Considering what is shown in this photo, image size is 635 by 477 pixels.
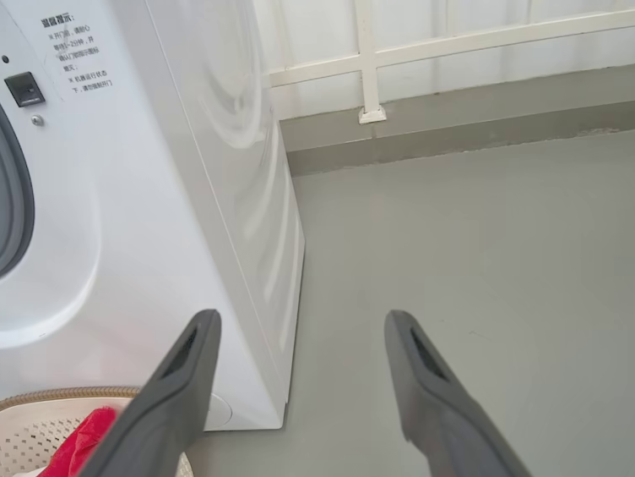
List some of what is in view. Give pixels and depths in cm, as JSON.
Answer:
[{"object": "low grey curb", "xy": [552, 111], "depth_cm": 113.5}, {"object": "white railing", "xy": [509, 28], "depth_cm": 120.2}]

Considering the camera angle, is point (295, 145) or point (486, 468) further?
point (295, 145)

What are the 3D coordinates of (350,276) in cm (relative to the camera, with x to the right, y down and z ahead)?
(6.5, 7.7, 84.2)

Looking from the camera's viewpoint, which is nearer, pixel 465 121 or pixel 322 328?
pixel 322 328

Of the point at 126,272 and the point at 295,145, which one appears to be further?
the point at 295,145

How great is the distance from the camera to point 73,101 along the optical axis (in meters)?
0.30

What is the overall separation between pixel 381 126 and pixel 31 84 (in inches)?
40.68

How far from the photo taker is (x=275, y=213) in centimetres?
66.8

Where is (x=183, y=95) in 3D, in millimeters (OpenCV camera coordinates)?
(-116, -121, 363)

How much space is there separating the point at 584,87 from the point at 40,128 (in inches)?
52.98

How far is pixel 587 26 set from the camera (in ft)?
3.86

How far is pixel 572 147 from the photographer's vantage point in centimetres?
112.2

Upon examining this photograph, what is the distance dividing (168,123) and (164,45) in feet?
0.20

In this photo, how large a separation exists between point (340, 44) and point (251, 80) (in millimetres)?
750

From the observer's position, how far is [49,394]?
50.2cm

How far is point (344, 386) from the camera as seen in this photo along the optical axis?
62.3 cm

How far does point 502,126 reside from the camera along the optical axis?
3.797 feet

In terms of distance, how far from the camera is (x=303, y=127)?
1346 mm
